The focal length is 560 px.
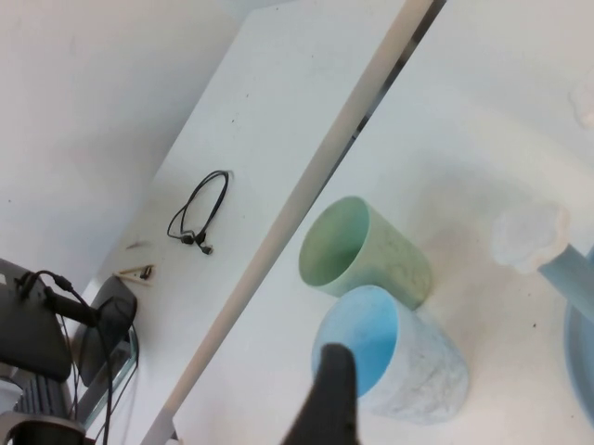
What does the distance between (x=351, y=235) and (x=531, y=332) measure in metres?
0.16

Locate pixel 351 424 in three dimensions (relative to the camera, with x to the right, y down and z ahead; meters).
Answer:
(0.009, 0.029, 0.087)

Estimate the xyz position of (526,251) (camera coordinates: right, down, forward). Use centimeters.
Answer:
(9.3, 0.7, 22.8)

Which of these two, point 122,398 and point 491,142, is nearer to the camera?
point 491,142

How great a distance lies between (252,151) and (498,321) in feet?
1.90

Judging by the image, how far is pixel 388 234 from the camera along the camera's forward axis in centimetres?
44.0

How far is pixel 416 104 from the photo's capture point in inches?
24.23

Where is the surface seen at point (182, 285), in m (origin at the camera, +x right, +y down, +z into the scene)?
(-0.177, 0.080, 0.886)

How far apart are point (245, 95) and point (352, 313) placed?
73.0 cm

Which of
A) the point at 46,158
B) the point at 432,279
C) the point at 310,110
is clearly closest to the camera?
the point at 432,279

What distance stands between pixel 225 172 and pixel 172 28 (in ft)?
1.68

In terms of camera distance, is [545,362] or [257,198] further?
[257,198]

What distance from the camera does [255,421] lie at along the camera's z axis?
1.912 ft

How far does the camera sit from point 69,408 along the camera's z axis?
95.9 centimetres

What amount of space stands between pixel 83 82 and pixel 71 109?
6.9 cm

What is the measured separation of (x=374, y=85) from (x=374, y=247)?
398 millimetres

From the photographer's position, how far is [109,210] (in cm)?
139.7

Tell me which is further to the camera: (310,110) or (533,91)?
(310,110)

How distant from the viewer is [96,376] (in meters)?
0.92

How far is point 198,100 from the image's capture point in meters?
1.37

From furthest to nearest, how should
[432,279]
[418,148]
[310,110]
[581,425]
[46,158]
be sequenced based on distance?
[46,158], [310,110], [418,148], [432,279], [581,425]

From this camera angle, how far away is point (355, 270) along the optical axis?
417mm

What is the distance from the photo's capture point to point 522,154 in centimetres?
46.5
